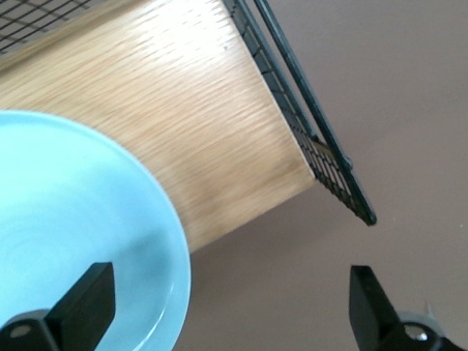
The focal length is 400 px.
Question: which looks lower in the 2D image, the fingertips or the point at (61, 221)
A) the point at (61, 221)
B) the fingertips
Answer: B

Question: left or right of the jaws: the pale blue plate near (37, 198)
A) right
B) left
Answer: B

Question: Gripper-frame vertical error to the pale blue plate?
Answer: 0.5 inches up.

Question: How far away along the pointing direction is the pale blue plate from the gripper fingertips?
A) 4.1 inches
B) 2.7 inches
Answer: B

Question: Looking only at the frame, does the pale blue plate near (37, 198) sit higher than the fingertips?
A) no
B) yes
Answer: B

